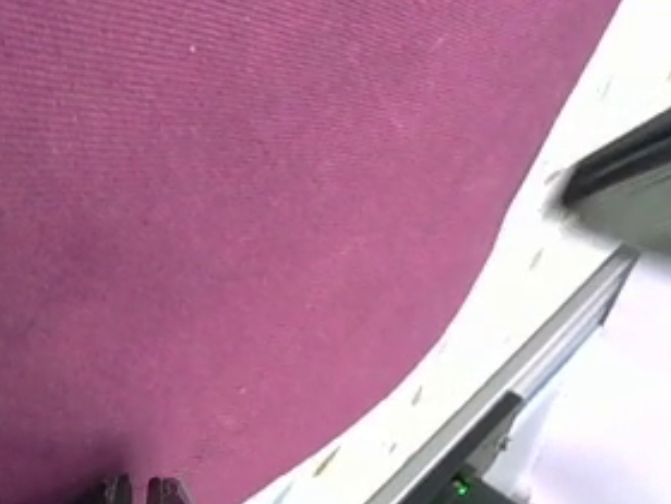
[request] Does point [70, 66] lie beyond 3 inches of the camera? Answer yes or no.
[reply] yes
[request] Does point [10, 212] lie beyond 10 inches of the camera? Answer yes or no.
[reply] no
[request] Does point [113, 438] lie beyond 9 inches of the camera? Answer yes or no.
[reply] no
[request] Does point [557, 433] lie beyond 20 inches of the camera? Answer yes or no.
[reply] yes
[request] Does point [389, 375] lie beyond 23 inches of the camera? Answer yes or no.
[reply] no
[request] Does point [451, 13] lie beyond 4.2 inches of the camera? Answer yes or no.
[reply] yes
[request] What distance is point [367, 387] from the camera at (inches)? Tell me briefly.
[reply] Seen from the camera, point [367, 387] lies at a depth of 9 inches.
